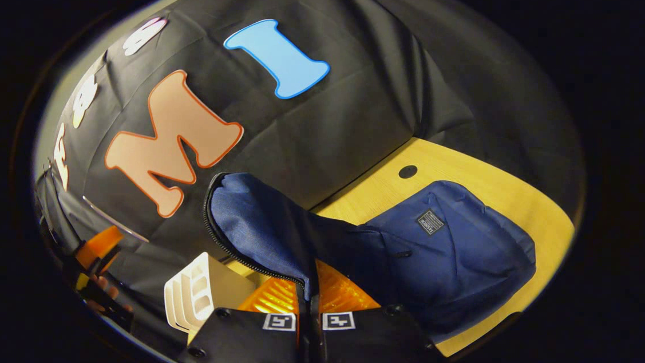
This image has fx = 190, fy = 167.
(1) Estimate how far from the lens the surface at (186,74) is.
A: 95 cm
B: 16 cm
C: 29 cm
D: 52 cm
Solution: C
(2) How far back from the surface at (382,235) is the surface at (438,141) along the optical axis?
A: 25 cm
B: 17 cm
C: 36 cm
D: 52 cm
Solution: A
(3) Distance of the surface at (249,101) from camera < 20 cm?
A: No
B: Yes
Solution: A
(4) I want to know how far the surface at (407,154) is from the camera.
A: 14 cm
B: 53 cm
C: 27 cm
D: 104 cm
Solution: B
(5) What is the depth value of the surface at (254,100)?
A: 20 cm
B: 6 cm
C: 38 cm
D: 11 cm
Solution: C
